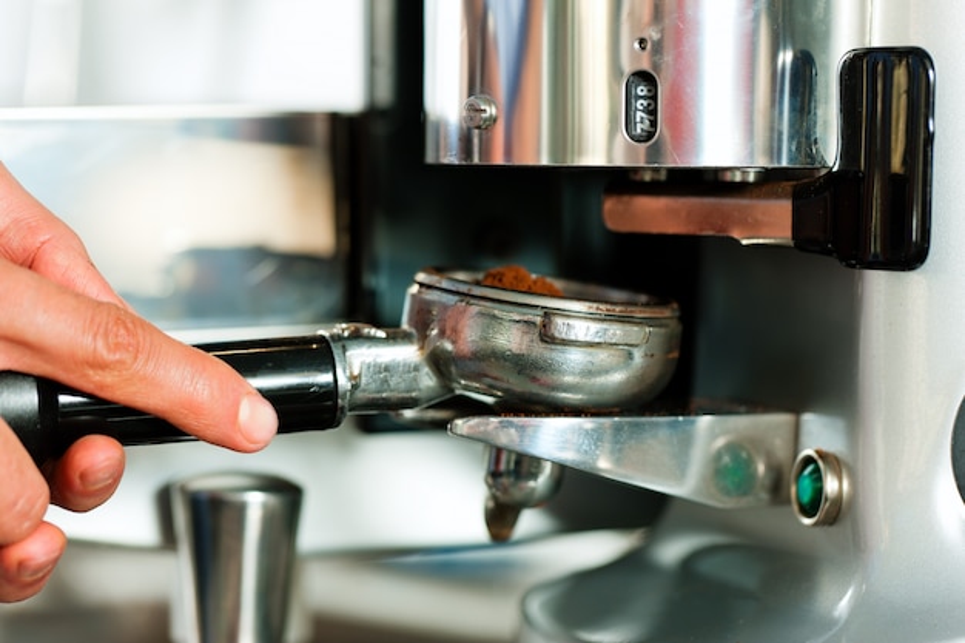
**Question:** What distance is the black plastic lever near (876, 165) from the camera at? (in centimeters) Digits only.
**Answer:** 55.5

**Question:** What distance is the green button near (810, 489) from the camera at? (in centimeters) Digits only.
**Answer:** 60.1

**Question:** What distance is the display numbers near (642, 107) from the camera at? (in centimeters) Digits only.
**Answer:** 56.0

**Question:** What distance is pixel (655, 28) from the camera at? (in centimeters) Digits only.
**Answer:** 55.6

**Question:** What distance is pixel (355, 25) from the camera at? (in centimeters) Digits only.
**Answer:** 68.2

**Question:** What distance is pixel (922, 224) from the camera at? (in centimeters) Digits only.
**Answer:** 55.7

